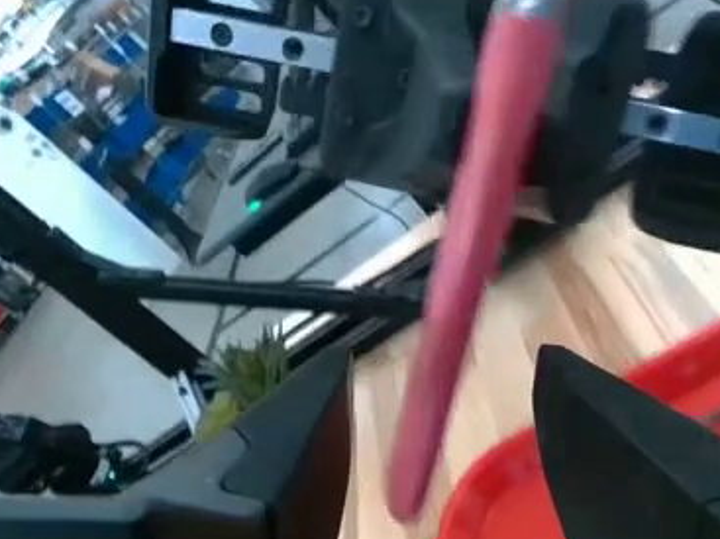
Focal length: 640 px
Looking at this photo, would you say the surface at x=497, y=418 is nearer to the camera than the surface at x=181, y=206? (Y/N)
Y
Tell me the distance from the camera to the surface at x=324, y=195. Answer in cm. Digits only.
108.5
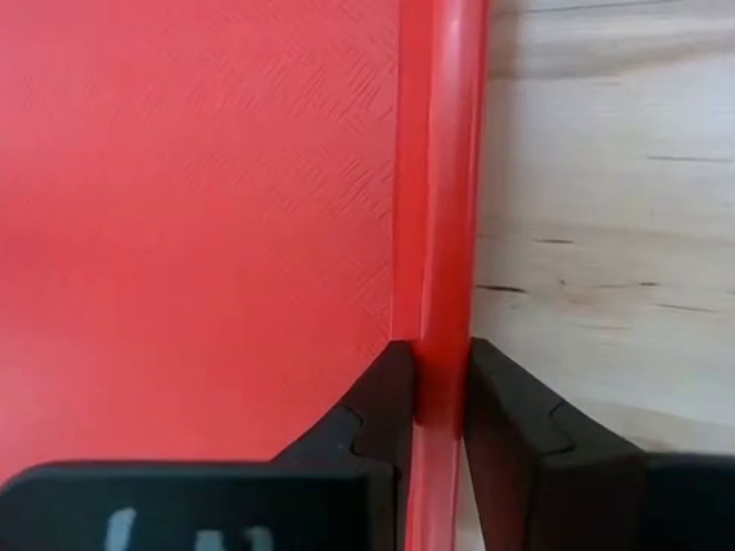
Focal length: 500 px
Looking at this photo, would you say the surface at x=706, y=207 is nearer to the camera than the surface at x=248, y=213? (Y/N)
Y
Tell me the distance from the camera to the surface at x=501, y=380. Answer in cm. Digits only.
8.1
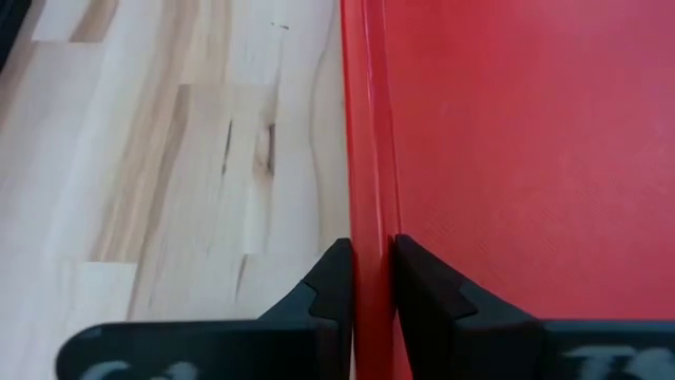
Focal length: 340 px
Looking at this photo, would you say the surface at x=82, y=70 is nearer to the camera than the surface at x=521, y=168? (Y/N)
N
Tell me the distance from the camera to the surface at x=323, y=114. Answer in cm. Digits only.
16.4
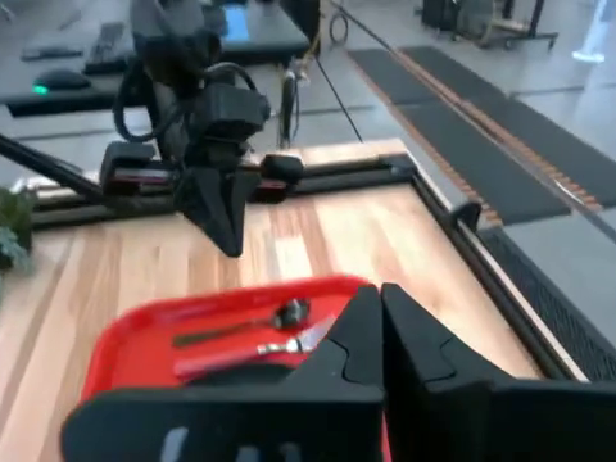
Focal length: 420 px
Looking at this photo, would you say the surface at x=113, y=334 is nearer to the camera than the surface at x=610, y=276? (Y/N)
Y
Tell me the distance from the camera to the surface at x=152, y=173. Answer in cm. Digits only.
36.8
